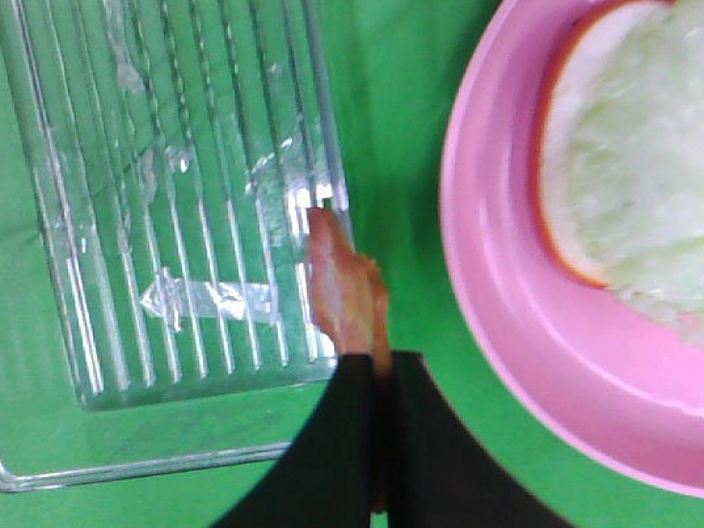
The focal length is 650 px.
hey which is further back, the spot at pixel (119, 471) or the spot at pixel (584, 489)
The spot at pixel (584, 489)
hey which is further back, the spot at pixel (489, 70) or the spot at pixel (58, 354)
The spot at pixel (58, 354)
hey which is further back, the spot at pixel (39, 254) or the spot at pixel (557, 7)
The spot at pixel (39, 254)
